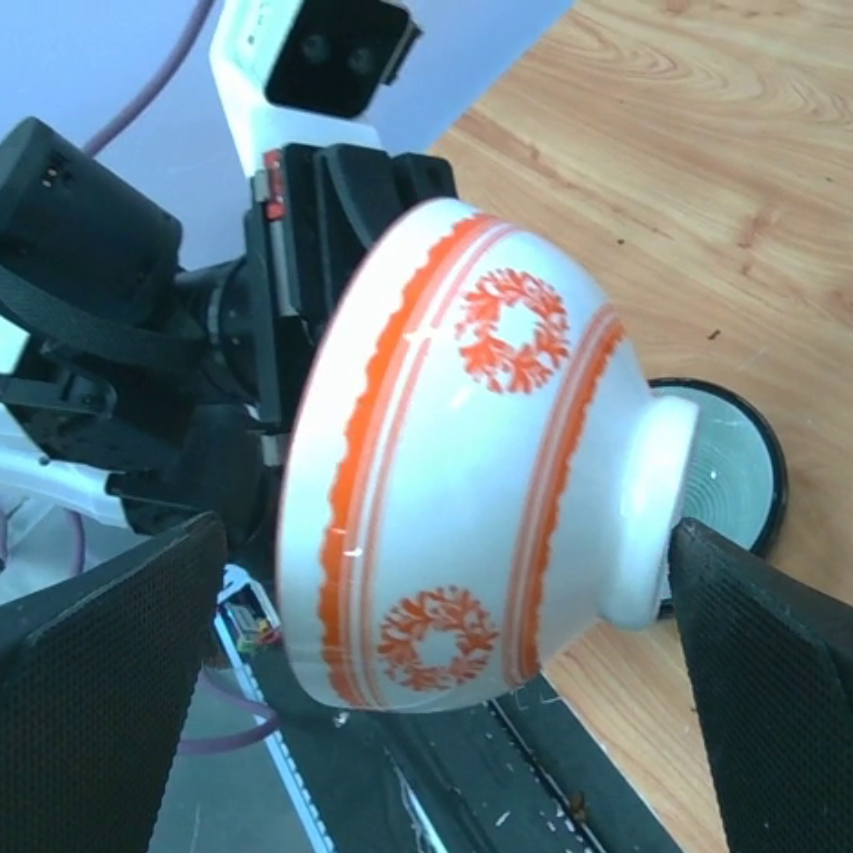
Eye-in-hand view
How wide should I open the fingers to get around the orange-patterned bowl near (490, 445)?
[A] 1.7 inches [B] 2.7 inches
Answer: [B] 2.7 inches
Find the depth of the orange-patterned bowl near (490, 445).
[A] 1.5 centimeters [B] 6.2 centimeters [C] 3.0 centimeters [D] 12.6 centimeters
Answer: [D] 12.6 centimeters
